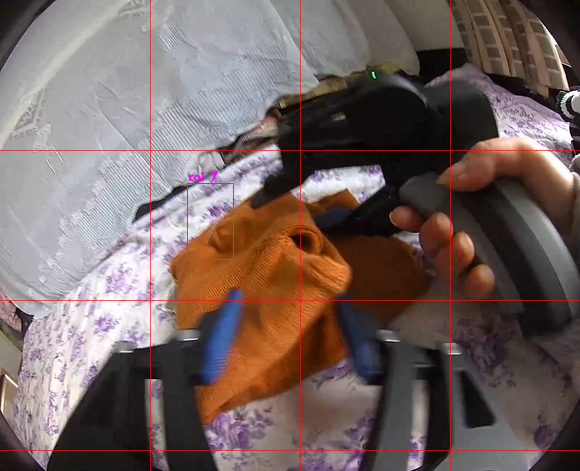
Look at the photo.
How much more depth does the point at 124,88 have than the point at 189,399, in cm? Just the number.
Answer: 29.2
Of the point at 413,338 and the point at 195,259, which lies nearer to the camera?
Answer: point at 413,338
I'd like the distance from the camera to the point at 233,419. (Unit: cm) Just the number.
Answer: 10.6
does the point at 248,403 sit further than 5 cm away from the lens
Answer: Yes
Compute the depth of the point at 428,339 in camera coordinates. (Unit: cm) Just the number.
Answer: 10.2
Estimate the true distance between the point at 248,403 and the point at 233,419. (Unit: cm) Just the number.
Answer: 1.7
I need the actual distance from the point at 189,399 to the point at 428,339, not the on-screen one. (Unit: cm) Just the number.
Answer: 12.5
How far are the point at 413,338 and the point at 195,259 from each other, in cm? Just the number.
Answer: 17.9
